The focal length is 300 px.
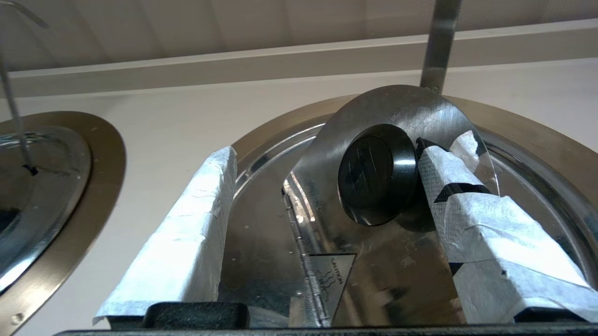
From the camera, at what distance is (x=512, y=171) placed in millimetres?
187

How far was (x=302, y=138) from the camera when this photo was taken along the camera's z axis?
0.785ft

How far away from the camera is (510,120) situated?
20.9cm

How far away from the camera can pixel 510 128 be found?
8.04 inches
